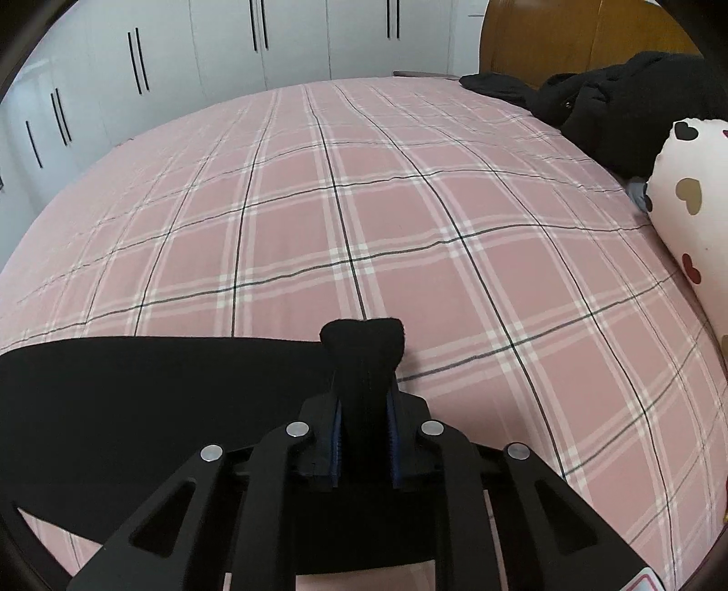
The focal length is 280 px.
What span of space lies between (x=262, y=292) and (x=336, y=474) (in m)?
0.131

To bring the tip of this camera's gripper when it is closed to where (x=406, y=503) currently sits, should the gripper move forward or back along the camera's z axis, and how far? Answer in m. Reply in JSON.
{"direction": "back", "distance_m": 0.041}

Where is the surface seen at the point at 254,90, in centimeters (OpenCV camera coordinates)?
(-65.3, -126.7, 117.8)

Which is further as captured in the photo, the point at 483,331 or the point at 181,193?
the point at 181,193

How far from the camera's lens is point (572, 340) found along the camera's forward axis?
0.473 feet

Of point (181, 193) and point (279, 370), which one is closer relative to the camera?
point (279, 370)

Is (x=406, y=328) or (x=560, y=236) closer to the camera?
(x=406, y=328)

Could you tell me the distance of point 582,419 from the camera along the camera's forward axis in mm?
113

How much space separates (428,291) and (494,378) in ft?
0.212

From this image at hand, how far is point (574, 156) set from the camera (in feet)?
1.112

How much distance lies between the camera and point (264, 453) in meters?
0.062

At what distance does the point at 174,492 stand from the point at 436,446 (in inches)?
2.77

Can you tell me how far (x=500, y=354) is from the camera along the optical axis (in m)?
0.141

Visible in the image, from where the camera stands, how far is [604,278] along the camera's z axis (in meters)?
0.176

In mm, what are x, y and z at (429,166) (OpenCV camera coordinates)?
(66, -146, 261)

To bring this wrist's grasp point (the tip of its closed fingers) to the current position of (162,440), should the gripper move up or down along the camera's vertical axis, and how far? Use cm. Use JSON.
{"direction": "down", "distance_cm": 3.1}

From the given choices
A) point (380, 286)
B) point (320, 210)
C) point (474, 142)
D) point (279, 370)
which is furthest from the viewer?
point (474, 142)

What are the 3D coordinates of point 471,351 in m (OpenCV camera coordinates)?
(0.057, 0.024, 0.141)

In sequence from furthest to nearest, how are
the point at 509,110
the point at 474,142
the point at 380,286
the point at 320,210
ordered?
the point at 509,110 → the point at 474,142 → the point at 320,210 → the point at 380,286

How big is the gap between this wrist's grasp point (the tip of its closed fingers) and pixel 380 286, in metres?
0.063

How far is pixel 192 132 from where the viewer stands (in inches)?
17.78

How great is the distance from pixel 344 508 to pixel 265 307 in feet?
0.387

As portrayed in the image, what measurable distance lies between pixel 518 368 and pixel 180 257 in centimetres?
25.2

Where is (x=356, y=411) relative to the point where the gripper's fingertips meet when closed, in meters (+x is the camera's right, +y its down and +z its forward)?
(-0.004, 0.000, -0.038)

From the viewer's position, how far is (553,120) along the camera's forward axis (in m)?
0.408

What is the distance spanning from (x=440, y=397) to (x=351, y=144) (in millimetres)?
301

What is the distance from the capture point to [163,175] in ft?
1.008
